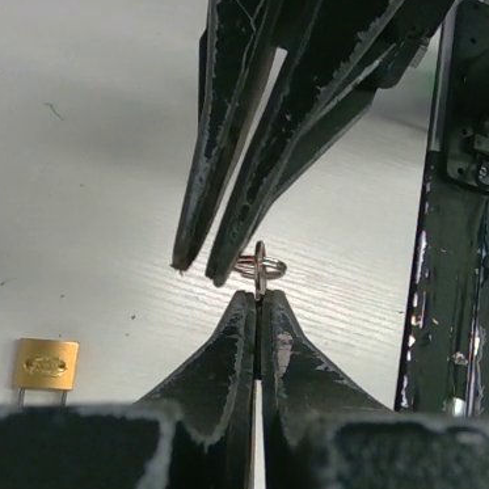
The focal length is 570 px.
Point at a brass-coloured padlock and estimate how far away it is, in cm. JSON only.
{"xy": [47, 355], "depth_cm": 36.8}
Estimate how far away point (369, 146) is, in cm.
49.4
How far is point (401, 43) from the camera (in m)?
0.152
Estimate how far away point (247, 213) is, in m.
0.130
